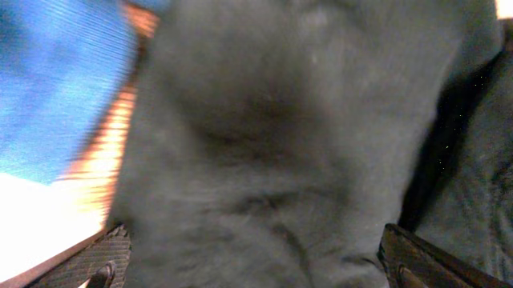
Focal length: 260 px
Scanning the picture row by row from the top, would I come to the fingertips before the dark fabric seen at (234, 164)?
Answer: no
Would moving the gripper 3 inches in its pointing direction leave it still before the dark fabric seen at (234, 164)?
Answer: no
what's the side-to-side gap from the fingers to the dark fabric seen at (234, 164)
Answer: left by 0.5 inches
